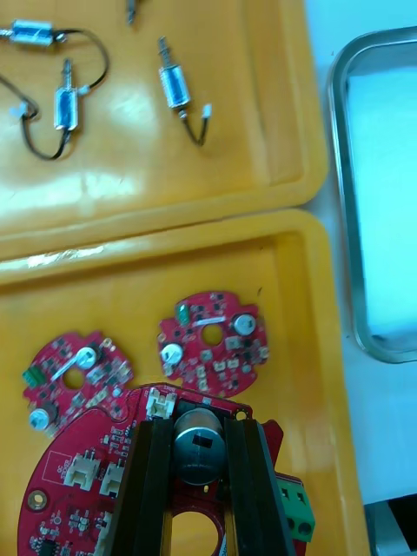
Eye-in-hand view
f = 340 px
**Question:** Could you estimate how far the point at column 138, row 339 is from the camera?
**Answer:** Roughly 292 millimeters from the viewpoint.

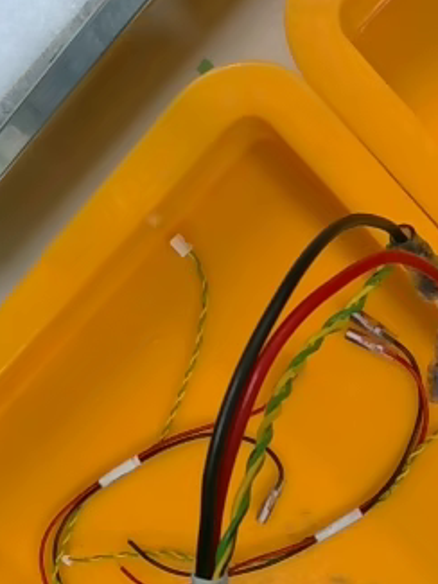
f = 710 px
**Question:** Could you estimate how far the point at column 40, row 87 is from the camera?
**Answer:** Roughly 254 millimeters from the viewpoint.

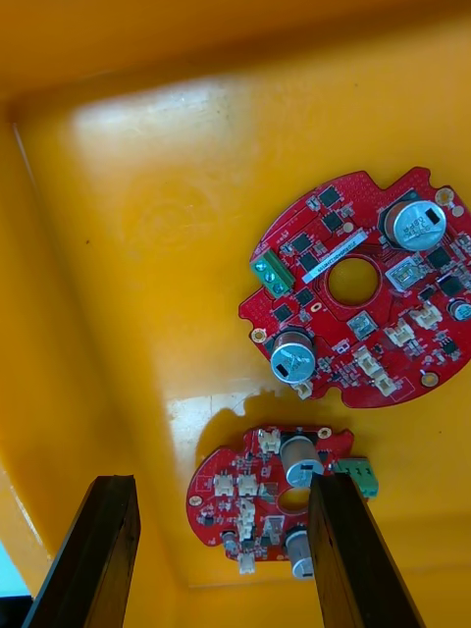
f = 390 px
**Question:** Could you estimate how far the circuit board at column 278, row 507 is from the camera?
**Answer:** Roughly 188 millimeters from the viewpoint.

